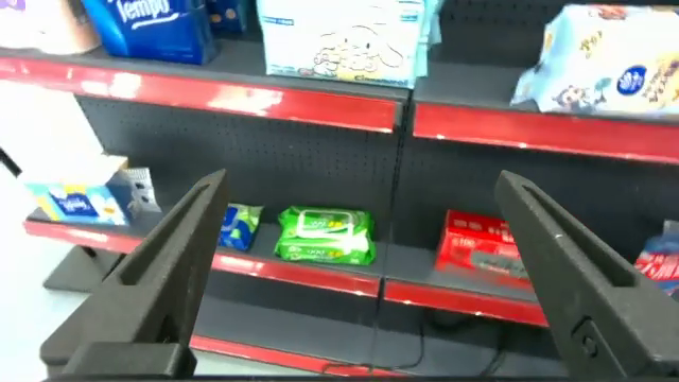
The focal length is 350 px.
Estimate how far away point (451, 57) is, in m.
0.54
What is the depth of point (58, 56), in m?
0.51
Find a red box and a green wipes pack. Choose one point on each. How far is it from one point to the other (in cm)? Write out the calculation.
Red box: pixel (483, 246), depth ≈ 66.4 cm
Green wipes pack: pixel (323, 236), depth ≈ 70.6 cm
Offset across the image ≈ 30.4 cm
Depth offset = 70.6 - 66.4 = 4.2 cm
Distance = √(offset across the image² + depth offset²) = √(30.4² + 4.2²) = 30.7 cm
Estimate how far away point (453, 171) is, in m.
0.71
